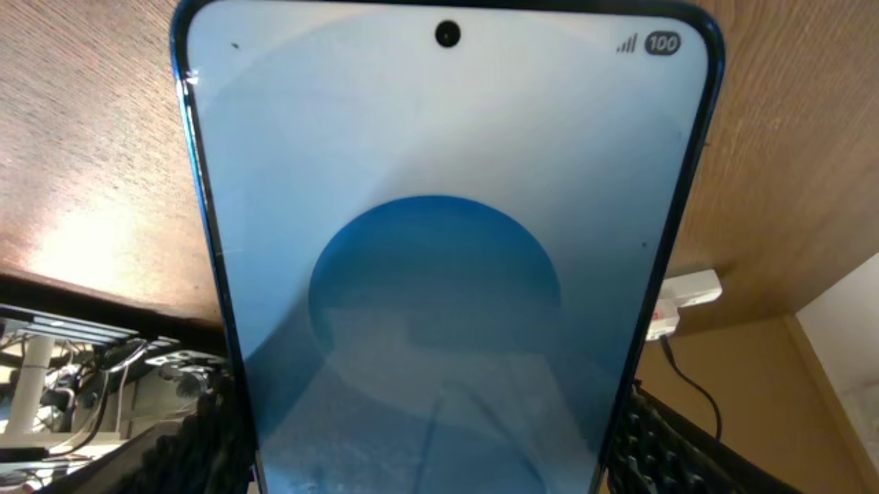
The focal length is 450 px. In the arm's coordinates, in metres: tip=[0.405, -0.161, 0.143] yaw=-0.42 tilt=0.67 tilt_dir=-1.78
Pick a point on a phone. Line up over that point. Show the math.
Phone: pixel (447, 144)
Going straight down, the gripper lands at: (435, 405)
Offset right in the image ≈ 0.006 m
Offset up in the image ≈ 0.048 m
Image right, in the arm's axes = (cos(yaw), sin(yaw)) = (cos(-0.42), sin(-0.42)) = (0.913, -0.408)
Image up, in the arm's axes = (-sin(yaw), cos(yaw)) = (0.408, 0.913)
Move = offset right × image right + offset up × image up = 0.006 × (0.913, -0.408) + 0.048 × (0.408, 0.913) = (0.025, 0.041) m
Target = tip + move = (0.405, -0.161) + (0.025, 0.041) = (0.430, -0.120) m
Length of the move = √(0.025² + 0.041²) = 0.048 m
Lined up before moving (within 0.02 m)? 0.048 ≥ 0.02, so no
